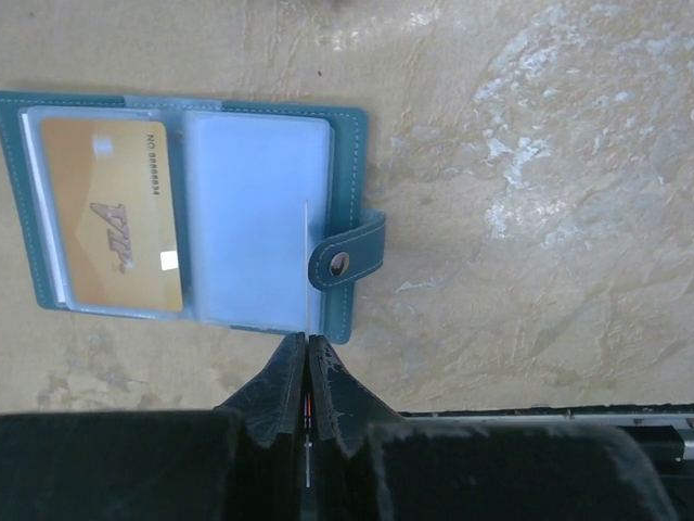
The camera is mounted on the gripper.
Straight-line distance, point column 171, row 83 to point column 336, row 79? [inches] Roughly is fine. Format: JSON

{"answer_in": 3}

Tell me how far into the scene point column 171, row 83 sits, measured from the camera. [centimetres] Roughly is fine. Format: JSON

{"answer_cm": 19}

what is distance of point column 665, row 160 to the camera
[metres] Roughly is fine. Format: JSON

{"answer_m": 0.18}

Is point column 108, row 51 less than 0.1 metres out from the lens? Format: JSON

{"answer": false}

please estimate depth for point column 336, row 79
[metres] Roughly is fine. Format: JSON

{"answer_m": 0.18}

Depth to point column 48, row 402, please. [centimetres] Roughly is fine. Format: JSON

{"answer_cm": 26}

